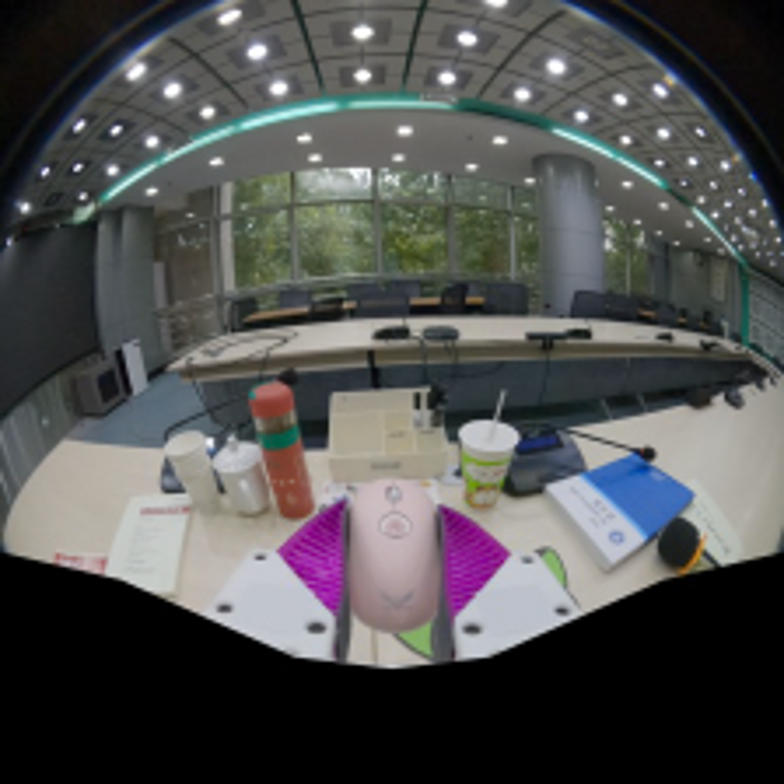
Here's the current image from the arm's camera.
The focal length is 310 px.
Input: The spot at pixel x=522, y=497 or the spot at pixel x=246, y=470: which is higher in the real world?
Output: The spot at pixel x=246, y=470
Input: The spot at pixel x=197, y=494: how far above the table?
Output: About 49 mm
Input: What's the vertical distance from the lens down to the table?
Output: About 360 mm
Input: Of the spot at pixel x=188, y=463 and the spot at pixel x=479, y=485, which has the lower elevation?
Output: The spot at pixel x=479, y=485
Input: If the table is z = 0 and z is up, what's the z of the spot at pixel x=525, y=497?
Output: About 0 mm
